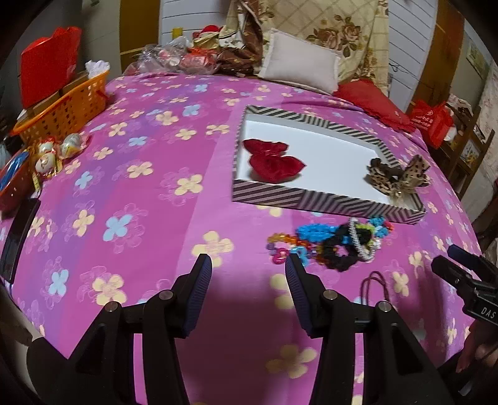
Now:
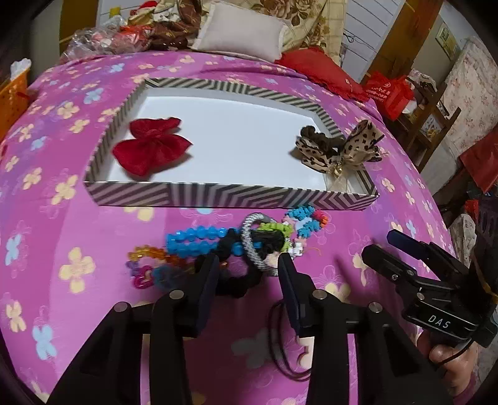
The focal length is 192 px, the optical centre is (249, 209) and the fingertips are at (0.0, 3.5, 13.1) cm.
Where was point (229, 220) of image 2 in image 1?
[334, 222]
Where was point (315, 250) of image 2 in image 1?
[385, 248]
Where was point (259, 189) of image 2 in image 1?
[356, 201]
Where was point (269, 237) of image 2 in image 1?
[363, 233]
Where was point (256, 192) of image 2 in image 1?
[354, 202]
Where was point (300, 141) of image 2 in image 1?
[373, 170]
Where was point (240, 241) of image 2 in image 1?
[347, 234]
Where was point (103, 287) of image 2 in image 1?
[241, 263]
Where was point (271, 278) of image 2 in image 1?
[361, 262]
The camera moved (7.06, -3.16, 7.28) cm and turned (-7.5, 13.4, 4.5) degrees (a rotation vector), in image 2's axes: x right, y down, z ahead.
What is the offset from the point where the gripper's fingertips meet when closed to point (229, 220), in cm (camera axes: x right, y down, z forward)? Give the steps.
Same point in image 1: (334, 222)
Lens distortion: too large to triangulate
Depth: about 17.7 cm
Right of the camera = (x - centre x) * depth / focal length = (229 - 249) * 17.7 / 192 = -1.8 cm
Down from the camera = (y - centre y) * depth / focal length = (220 - 209) * 17.7 / 192 = 1.0 cm
Offset = (right, down, depth) - fingertips = (-1.8, 1.0, 17.7) - (0.0, 3.5, 13.1) = (-1.8, -2.5, 4.6) cm
If I closed now, would that point be between the fingertips? no
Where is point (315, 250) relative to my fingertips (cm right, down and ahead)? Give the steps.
Same point in image 1: (385, 248)
Lens distortion: too large to triangulate
Depth: about 18.4 cm
Right of the camera: about 6.7 cm
Down from the camera: about 4.2 cm
Offset = (right, down, depth) - fingertips = (6.7, 4.2, 18.4) - (0.0, 3.5, 13.1) = (6.7, 0.7, 5.3) cm
If I closed now, would that point be between the fingertips? no
